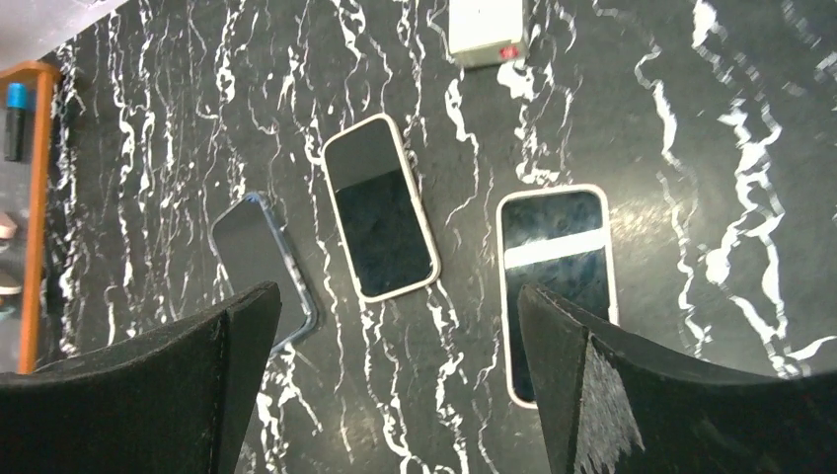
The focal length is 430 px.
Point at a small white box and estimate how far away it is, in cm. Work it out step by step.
Pixel: (487, 22)
Edge pixels: (448, 34), (528, 34)
Apparent span = 528 - 448 = 80 px
Actual span ≈ 5.9 cm
Distance = focal length · actual span / apparent span = 430 · 5.9 / 80 = 31.7 cm
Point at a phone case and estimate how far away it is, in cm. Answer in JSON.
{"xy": [570, 188], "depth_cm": 29.5}
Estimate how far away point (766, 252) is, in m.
0.258
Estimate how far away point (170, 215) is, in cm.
47.8
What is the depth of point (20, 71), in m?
0.570
